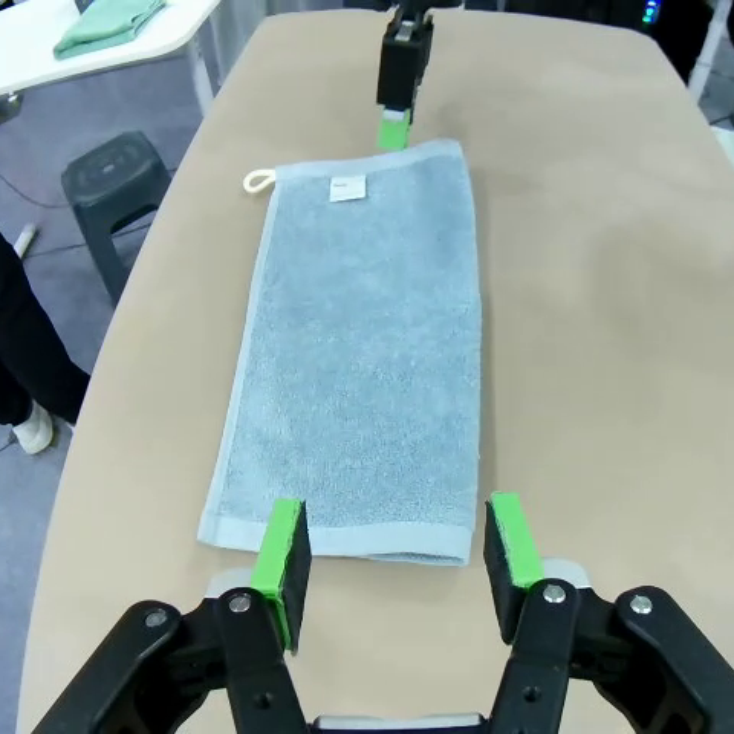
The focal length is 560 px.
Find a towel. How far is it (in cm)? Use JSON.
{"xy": [360, 338], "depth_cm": 39.7}
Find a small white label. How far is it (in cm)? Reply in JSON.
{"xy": [347, 187], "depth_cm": 47.9}
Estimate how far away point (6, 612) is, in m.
1.090
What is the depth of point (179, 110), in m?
2.124
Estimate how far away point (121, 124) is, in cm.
212.3
